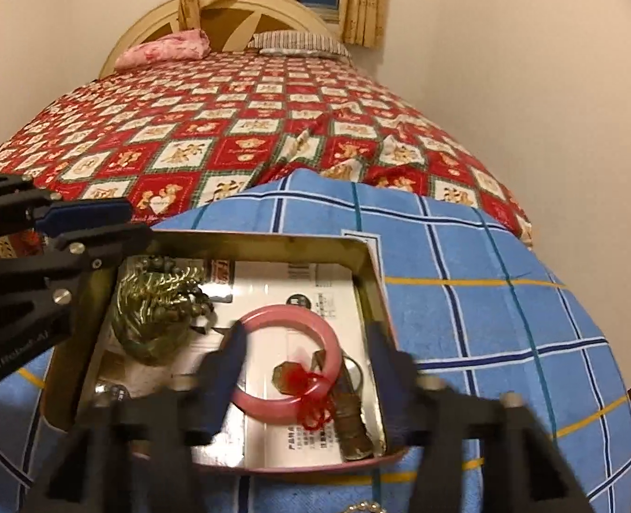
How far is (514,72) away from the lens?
96.0 centimetres

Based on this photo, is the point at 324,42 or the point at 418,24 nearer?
the point at 324,42

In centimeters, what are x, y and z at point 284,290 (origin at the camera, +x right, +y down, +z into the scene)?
(-2.4, 2.6, 21.7)

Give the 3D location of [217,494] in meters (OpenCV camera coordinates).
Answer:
(-0.053, 0.135, 0.113)

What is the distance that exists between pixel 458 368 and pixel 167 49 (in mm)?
1908

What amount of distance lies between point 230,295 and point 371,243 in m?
0.133

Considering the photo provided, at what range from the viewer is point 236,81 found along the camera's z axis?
803mm

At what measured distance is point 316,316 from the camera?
18.5 cm

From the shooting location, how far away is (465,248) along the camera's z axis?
0.267 meters

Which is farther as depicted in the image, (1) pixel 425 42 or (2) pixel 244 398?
(1) pixel 425 42

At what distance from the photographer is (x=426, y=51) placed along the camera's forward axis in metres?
1.732

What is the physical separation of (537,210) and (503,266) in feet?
3.734

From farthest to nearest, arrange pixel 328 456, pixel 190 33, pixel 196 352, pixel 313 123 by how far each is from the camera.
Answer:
pixel 190 33 → pixel 313 123 → pixel 196 352 → pixel 328 456

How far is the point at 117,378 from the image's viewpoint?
0.474 ft

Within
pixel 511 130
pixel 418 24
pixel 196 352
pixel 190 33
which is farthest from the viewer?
pixel 418 24

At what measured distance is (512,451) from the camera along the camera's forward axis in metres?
0.048

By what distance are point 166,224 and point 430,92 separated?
2206mm

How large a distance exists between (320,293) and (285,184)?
0.128 metres

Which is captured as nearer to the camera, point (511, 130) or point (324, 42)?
point (511, 130)

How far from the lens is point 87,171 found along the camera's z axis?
334 millimetres

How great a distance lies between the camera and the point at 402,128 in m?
0.497

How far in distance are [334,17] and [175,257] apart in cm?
218.0

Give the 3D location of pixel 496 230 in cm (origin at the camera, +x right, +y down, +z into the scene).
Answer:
(21.2, -3.0, 28.6)
